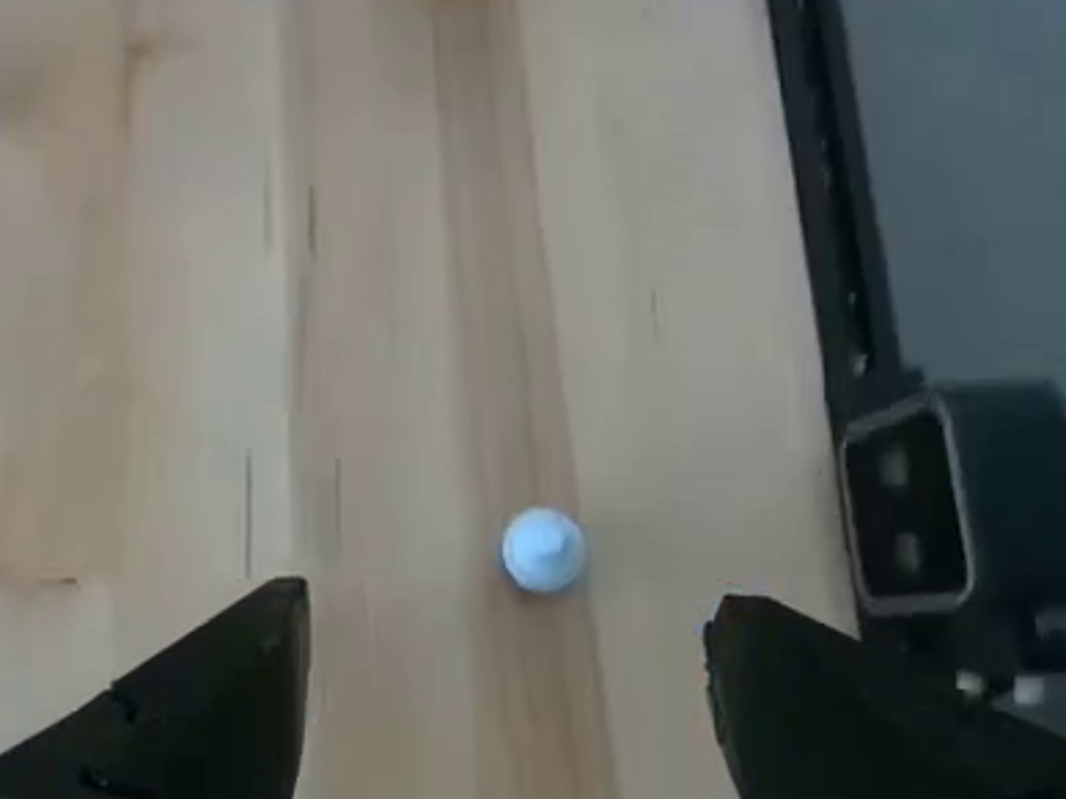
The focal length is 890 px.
1. What would you say the width of the white-capped vial at (542, 547) is?
1.9 centimetres
2. Looking at this photo, is the white-capped vial at (542, 547) or the black frame rail at (820, 188) farther from where the picture was taken?
The black frame rail
